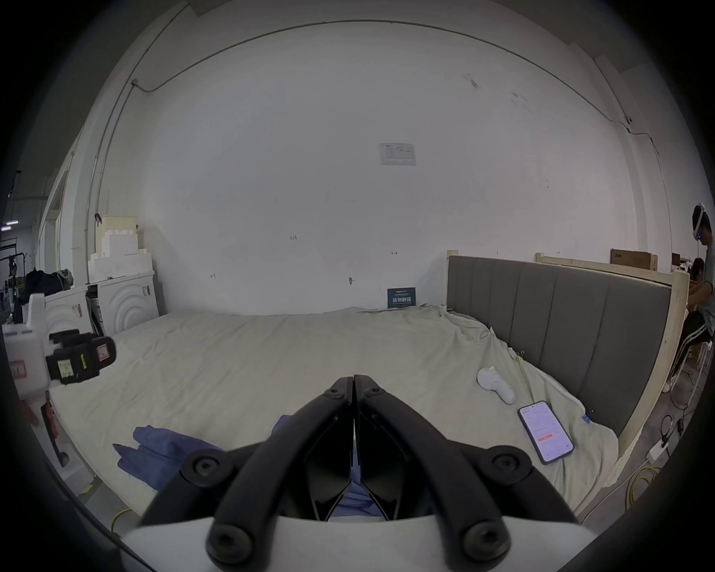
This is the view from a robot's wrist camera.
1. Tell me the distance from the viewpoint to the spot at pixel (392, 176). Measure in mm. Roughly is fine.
~1171 mm
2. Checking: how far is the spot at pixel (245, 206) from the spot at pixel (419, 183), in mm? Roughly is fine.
~1121 mm
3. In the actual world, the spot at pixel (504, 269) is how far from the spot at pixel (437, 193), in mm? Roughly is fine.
~770 mm
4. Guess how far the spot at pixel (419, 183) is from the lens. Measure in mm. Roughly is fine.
~1175 mm
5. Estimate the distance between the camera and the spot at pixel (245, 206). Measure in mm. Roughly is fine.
~1198 mm
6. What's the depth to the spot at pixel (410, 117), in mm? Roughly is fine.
~1091 mm
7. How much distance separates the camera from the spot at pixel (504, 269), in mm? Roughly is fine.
~615 mm
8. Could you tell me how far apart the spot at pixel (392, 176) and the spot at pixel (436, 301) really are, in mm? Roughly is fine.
~826 mm
